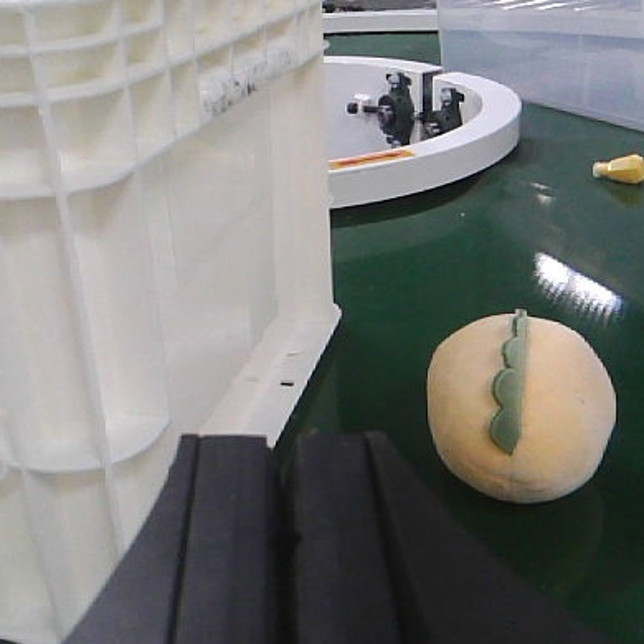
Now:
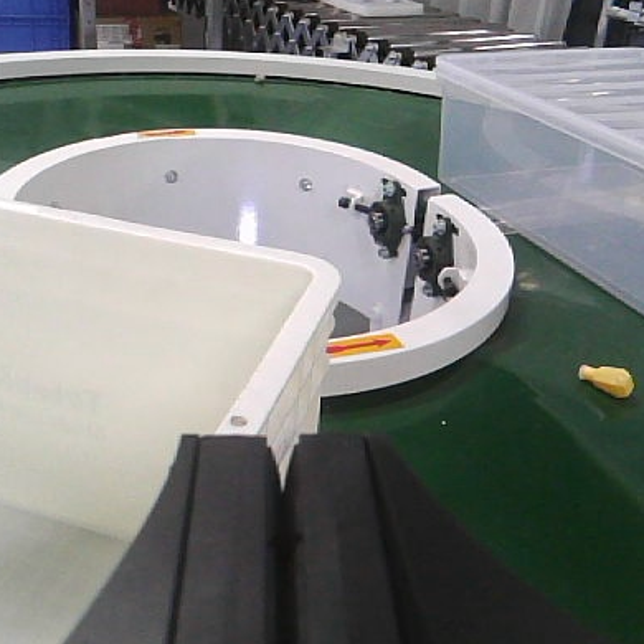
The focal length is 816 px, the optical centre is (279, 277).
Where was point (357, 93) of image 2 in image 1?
[356, 39]
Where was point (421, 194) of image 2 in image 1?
[426, 76]
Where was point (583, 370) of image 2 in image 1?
[596, 167]
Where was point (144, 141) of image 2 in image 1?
hidden
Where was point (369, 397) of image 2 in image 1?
[386, 207]
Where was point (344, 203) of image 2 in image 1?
[352, 109]
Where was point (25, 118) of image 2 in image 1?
hidden
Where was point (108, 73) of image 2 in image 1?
hidden
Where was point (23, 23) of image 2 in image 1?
hidden
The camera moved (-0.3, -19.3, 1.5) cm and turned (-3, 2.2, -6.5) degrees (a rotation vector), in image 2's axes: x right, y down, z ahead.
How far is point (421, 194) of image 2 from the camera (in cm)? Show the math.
Same point in image 1: (426, 76)
Lens distortion: small
Without the rotation = (426, 76) rotated by (3, -2.2, 6.5) degrees = (420, 48)
Parallax in y = 48 - 194 = -146 px
Pixels from centre = 48 - 277 = -229 px
Depth = (focal length × move down - pixels from centre × move ahead) / parallax = (816 × (-19.3) - (-229) × 1.5) / (-146) = (-15748.8 - (-343.5)) / (-146) = -15405.3 / (-146) = 105.5 cm
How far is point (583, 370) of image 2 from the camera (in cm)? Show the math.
Same point in image 1: (596, 167)
Lens distortion: small
Without the rotation = (596, 167) rotated by (3, -2.2, 6.5) degrees = (575, 160)
Parallax in y = 160 - 370 = -210 px
Pixels from centre = 160 - 277 = -117 px
Depth = (focal length × move down - pixels from centre × move ahead) / parallax = (816 × (-19.3) - (-117) × 1.5) / (-210) = (-15748.8 - (-175.5)) / (-210) = -15573.3 / (-210) = 74.2 cm
